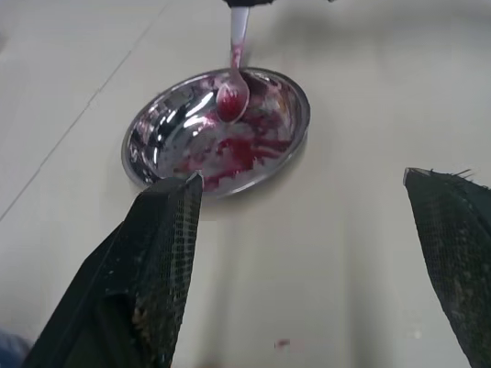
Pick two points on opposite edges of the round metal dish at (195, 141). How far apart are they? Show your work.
Physical size: about 13.5 cm
Opposite edges: (125, 168), (307, 100)
Size in pixels = sqrt((307 - 125)^2 + (168 - 100)^2) = 194 px
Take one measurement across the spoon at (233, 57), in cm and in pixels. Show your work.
Physical size: about 9.7 cm
Opposite edges: (233, 7), (233, 122)
Size in pixels = 122 - 7 = 115 px
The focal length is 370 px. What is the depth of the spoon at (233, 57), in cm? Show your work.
Distance = focal length * physical size / size in pixels = 370 * 9.7 / 115 = 31.2 cm
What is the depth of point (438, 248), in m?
0.084
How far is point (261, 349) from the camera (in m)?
0.175
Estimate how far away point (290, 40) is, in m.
0.369
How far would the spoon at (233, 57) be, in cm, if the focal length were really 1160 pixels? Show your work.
Distance = focal length * physical size / size in pixels = 1160 * 9.7 / 115 = 97.8 cm
